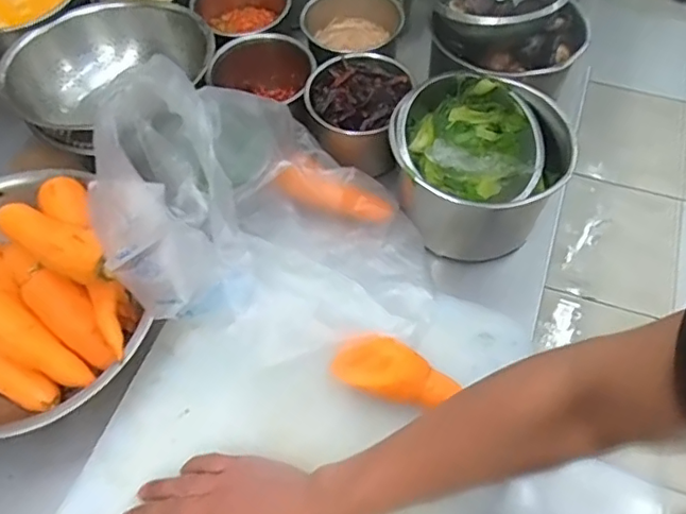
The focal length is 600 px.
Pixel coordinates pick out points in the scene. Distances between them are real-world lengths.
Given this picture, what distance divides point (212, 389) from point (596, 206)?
1.38m

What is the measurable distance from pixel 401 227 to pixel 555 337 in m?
1.01

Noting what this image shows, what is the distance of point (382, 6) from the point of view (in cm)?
75.1

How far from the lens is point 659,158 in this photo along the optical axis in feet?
5.71

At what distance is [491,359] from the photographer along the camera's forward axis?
0.56m

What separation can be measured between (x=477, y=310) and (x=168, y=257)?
0.29 metres

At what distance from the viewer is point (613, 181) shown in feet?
5.58

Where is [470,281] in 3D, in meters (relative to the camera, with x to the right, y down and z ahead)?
(0.137, 0.027, 0.644)

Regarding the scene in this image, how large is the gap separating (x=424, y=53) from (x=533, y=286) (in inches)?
13.45

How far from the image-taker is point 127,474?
52.5 cm

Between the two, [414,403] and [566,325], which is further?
[566,325]

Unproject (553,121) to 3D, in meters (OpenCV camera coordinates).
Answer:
(0.215, -0.138, 0.612)

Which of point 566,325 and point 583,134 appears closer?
point 566,325

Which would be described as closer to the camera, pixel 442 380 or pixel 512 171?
pixel 442 380

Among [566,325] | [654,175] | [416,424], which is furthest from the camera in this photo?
[654,175]

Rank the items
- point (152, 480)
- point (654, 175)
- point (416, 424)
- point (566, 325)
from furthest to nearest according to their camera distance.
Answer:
point (654, 175), point (566, 325), point (152, 480), point (416, 424)

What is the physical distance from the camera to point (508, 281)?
0.65m

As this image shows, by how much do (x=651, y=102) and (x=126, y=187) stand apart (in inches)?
69.63

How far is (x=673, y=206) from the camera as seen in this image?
5.265 ft

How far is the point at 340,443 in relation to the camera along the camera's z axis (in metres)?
0.50

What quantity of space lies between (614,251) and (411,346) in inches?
48.92

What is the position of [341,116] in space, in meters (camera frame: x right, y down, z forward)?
(-0.002, -0.152, 0.647)

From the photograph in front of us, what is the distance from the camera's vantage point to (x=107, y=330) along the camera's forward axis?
53.7 cm
